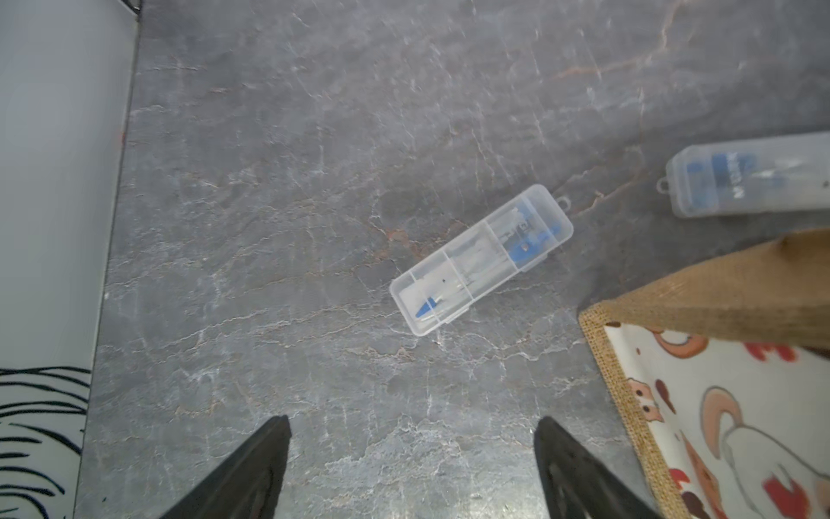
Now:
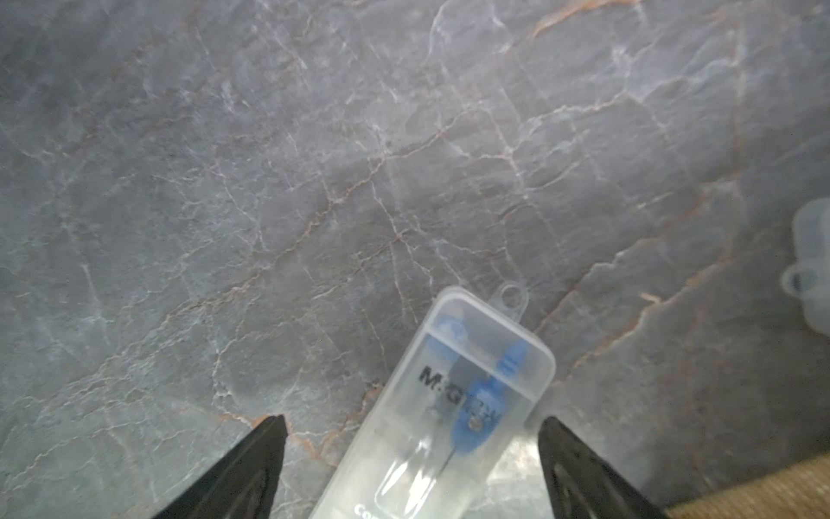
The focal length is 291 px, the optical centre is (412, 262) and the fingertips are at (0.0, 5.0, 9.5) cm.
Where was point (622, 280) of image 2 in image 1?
[585, 184]
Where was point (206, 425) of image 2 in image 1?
[361, 231]
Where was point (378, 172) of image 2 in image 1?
[475, 123]
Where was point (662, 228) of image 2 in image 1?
[605, 163]
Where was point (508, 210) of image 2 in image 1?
[533, 147]
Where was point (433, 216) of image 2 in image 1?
[498, 145]
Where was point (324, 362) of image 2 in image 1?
[432, 206]
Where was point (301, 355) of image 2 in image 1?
[420, 201]
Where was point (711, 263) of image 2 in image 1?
[628, 181]
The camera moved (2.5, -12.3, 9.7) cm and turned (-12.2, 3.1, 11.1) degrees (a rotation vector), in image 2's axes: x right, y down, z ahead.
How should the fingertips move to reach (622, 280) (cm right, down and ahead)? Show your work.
Match in image 1: (585, 184)
Lens distortion: small
Without the rotation = (585, 184) rotated by (12.2, -3.1, -11.1) degrees = (554, 82)
Parallax in y = 82 − 280 = -198 px
Pixels from centre = 82 − 262 = -180 px
Depth = (focal length × move down − pixels from centre × move ahead) ÷ parallax = (291 × (-12.3) − (-180) × 9.7) ÷ (-198) = (-3579.3 − (-1746)) ÷ (-198) = -1833.3 ÷ (-198) = 9.3 cm
Right of the camera = (x − centre x) × depth ÷ focal length = (622 − 412) × 9.3 ÷ 291 = 6.7 cm
Down from the camera = (y − centre y) × depth ÷ focal length = (280 − 262) × 9.3 ÷ 291 = 0.6 cm
From the fingertips = (right, down, depth) − fingertips = (6.7, 0.6, 9.3) − (0.0, 5.0, 9.5) = (6.7, -4.4, -0.2) cm
Between the fingers? no
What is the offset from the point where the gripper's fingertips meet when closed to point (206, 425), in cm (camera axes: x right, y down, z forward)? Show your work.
Match in image 1: (361, 231)
Lens distortion: small
Without the rotation = (361, 231) rotated by (12.2, -3.1, -11.1) degrees = (331, 178)
Parallax in y = 178 − 425 = -247 px
Pixels from centre = 178 − 262 = -84 px
Depth = (focal length × move down − pixels from centre × move ahead) ÷ parallax = (291 × (-12.3) − (-84) × 9.7) ÷ (-247) = (-3579.3 − (-814.8)) ÷ (-247) = -2764.5 ÷ (-247) = 11.2 cm
Right of the camera ≈ -8.0 cm
Down from the camera ≈ 5.9 cm
From the fingertips = (right, down, depth) − fingertips = (-8.0, 5.9, 11.2) − (0.0, 5.0, 9.5) = (-8.0, 0.9, 1.7) cm
Between the fingers? no
